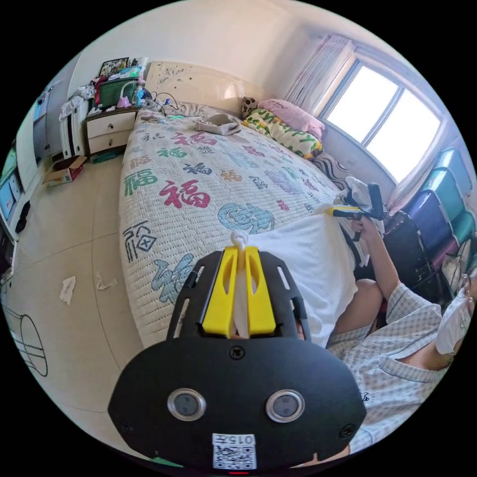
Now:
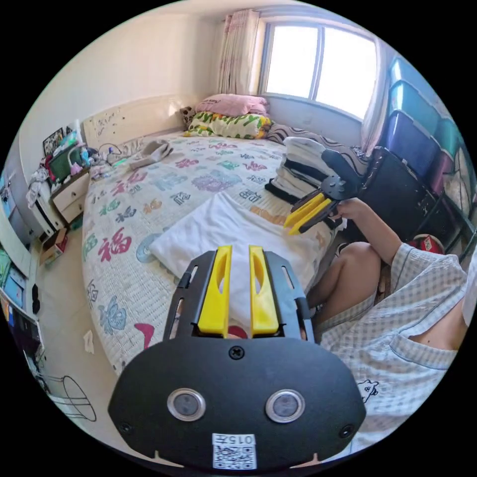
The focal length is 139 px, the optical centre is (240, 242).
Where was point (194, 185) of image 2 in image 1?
[268, 176]
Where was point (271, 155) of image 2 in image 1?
[319, 180]
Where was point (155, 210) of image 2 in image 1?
[235, 181]
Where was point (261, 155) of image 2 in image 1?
[312, 177]
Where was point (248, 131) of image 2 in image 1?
[301, 148]
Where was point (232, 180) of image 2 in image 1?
[297, 189]
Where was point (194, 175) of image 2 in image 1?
[264, 166]
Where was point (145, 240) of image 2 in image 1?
[228, 206]
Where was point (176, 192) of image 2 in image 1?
[252, 174]
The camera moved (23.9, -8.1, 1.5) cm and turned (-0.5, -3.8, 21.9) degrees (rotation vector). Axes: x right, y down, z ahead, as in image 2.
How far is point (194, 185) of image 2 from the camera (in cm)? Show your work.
Same point in image 1: (268, 176)
Lens distortion: too large to triangulate
Depth ≈ 54.9 cm
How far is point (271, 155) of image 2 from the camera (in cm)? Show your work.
Same point in image 1: (319, 180)
Lens distortion: too large to triangulate
Depth ≈ 89.9 cm
